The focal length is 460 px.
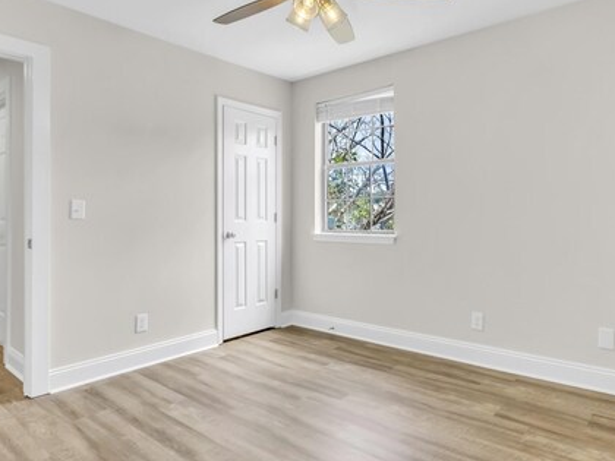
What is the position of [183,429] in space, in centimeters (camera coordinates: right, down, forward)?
(-65, 105, 249)

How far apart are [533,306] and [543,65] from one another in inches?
64.7

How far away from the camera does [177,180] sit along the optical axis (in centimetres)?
372

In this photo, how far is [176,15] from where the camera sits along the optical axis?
10.2 ft

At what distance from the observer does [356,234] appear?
13.6 ft

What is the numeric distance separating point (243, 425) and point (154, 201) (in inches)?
72.2

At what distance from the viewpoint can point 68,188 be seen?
3087mm

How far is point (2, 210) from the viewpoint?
396cm

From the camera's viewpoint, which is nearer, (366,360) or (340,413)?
(340,413)

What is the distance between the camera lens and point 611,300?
9.10 ft

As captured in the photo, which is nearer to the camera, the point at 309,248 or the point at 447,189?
the point at 447,189

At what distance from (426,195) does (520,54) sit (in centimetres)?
121

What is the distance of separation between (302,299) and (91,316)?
2012 millimetres

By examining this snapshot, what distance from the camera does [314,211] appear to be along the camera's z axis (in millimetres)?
4497

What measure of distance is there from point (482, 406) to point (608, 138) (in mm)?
1807

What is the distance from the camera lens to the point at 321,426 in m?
2.50

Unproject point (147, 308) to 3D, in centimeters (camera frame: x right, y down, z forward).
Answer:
(-120, 58, 355)

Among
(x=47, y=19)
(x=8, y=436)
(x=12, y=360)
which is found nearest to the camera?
(x=8, y=436)

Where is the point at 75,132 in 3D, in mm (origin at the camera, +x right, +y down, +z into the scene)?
(-1541, -658, 3108)

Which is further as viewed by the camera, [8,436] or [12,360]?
[12,360]

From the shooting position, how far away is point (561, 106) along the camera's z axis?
2.92 metres

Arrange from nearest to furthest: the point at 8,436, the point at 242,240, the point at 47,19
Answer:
the point at 8,436, the point at 47,19, the point at 242,240

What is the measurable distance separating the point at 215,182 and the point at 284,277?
1.26 metres
